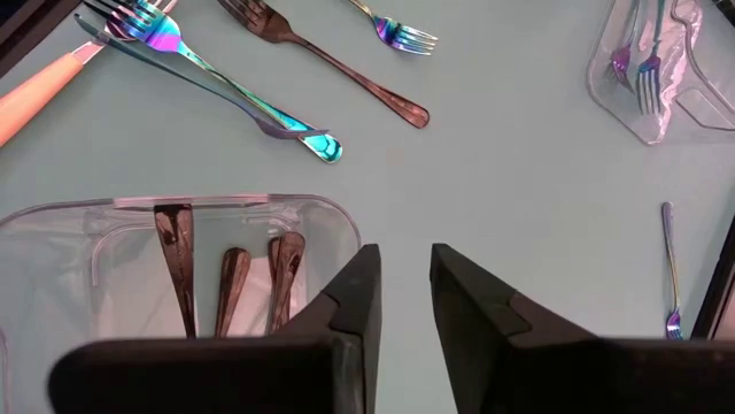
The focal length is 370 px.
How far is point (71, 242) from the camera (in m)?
0.246
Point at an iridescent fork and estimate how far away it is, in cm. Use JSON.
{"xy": [407, 39], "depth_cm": 33.4}
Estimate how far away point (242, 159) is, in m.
0.286
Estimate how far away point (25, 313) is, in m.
0.236
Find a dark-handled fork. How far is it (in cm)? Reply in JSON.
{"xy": [269, 28], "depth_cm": 29.2}
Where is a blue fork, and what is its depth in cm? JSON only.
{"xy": [146, 24], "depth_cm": 25.1}
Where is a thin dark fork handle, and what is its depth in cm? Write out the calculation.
Location: (409, 110)
Edge pixels: (294, 33), (427, 122)
Size in pixels = √((427 - 294)² + (122 - 33)²) = 160 px
True size ≈ 13.7 cm
Depth = focal length · true size / size in pixels = 370 · 13.7 / 160 = 31.7 cm
